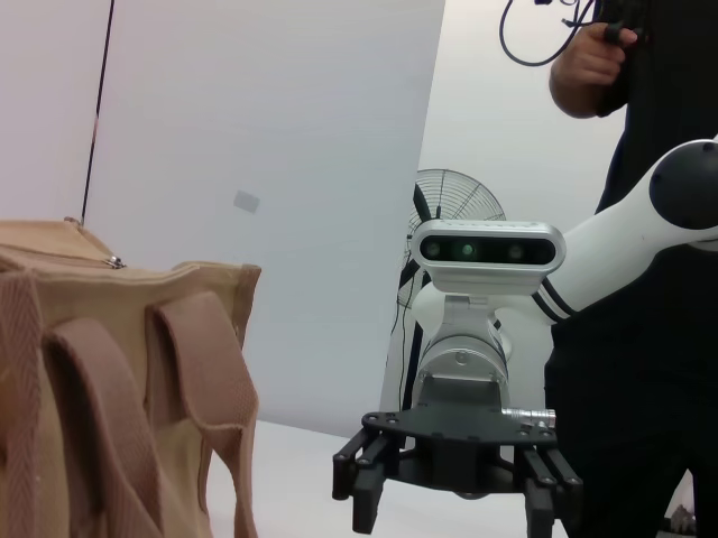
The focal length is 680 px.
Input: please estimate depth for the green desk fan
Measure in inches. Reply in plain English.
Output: This photo doesn't show any green desk fan.
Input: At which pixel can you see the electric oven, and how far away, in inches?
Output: I'd need a view that shows the electric oven, and this one doesn't.
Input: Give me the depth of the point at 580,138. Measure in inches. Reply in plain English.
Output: In this image, the depth of the point at 580,138 is roughly 85.6 inches.
